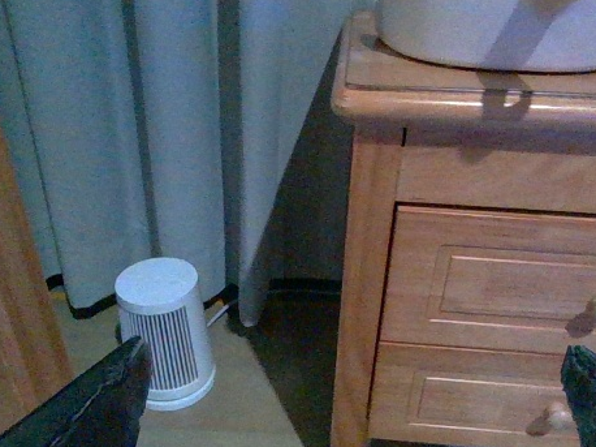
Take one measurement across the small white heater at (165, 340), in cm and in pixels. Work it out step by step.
Real span ≈ 22.2 cm
Endpoints: (150, 258), (179, 408)
Span in pixels = √((179 - 150)² + (408 - 258)²) = 153 px
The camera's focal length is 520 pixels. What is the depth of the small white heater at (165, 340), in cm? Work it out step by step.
Depth = focal length · real span / span in pixels = 520 · 22.2 / 153 = 75.5 cm
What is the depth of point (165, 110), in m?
0.688
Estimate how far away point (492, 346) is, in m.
0.470
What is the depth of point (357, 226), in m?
0.413
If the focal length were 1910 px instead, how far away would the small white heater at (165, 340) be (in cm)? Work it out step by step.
Depth = focal length · real span / span in pixels = 1910 · 22.2 / 153 = 277.1 cm
